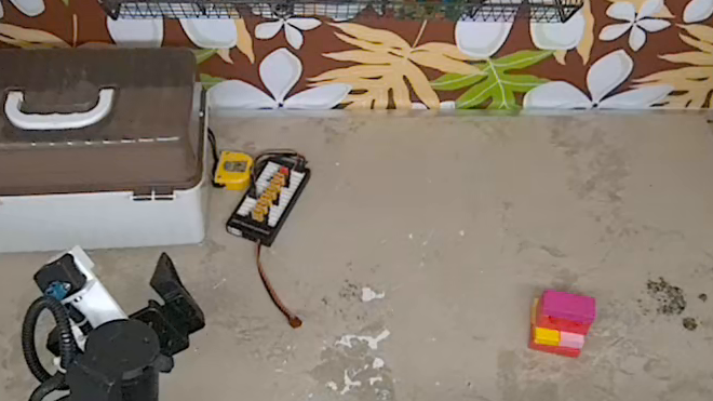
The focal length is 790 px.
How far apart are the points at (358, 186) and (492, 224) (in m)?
0.197
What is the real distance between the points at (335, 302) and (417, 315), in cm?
10.6
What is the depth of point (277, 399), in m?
0.937
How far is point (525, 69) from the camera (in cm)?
121.5
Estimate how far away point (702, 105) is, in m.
1.269
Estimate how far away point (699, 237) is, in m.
1.096
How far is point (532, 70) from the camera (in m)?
1.210
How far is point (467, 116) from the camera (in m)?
1.250
